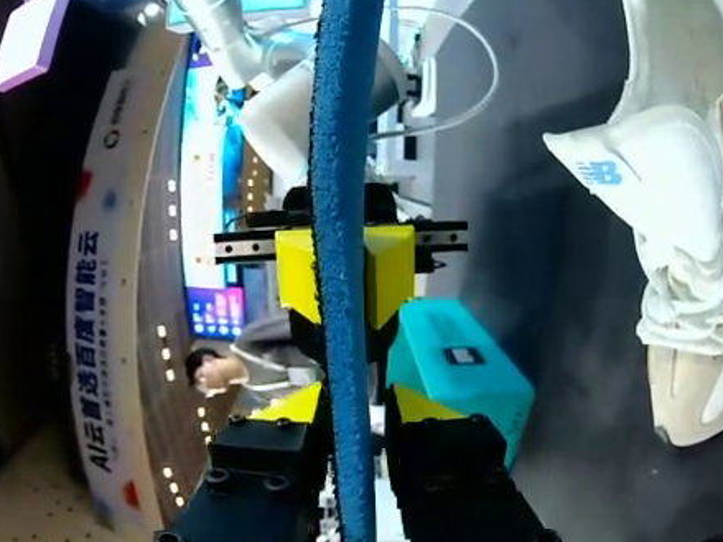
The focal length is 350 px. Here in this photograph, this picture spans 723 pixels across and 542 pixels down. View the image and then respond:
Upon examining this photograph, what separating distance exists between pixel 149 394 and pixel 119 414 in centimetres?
74.2

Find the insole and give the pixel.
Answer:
(348, 98)

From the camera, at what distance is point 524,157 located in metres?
0.43

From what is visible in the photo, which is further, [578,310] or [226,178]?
[226,178]

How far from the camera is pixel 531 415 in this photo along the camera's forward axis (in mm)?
389

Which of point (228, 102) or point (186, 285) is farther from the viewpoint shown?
point (186, 285)

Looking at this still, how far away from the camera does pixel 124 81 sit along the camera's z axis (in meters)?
4.12

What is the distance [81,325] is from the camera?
458.1 cm

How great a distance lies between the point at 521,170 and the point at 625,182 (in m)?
0.40

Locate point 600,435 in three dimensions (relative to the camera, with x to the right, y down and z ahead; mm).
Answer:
(227, 161, 248)

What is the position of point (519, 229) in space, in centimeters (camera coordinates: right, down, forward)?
(22.4, -5.6, 45.6)

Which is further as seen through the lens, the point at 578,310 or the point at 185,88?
the point at 185,88

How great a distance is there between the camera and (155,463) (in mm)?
5103

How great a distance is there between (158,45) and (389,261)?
630.5 cm

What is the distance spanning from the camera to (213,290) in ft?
22.38

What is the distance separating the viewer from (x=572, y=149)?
0.333 ft

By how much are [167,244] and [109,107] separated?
2856 mm

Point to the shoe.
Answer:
(692, 211)

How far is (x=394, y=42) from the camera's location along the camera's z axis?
5.917ft
